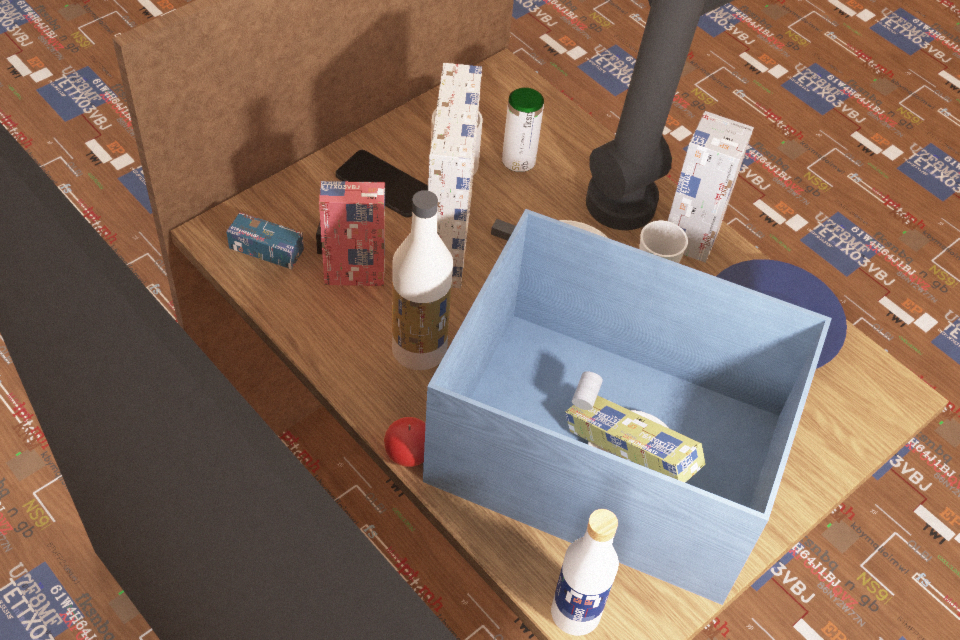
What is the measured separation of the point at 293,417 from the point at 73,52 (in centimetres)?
124.6

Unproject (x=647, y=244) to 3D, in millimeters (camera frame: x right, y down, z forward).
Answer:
(239, -108, 1732)

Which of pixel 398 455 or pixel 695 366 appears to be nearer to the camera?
pixel 398 455

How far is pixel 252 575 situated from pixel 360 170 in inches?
32.64

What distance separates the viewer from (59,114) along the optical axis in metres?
2.894

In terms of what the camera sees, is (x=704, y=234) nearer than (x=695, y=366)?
No

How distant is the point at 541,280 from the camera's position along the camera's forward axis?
64.03 inches

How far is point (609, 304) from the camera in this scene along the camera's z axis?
160.6cm

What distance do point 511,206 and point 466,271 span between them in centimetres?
14.7

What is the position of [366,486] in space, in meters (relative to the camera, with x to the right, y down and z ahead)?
(-0.220, 0.322, 2.346)

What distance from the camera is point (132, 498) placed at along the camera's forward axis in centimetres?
152.4

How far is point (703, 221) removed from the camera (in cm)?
173.4

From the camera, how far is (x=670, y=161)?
176.9 centimetres

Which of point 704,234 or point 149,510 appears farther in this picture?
point 704,234

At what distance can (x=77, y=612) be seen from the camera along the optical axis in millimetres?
2159

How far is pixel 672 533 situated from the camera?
1.393 meters

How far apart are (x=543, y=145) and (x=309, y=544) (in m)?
1.109
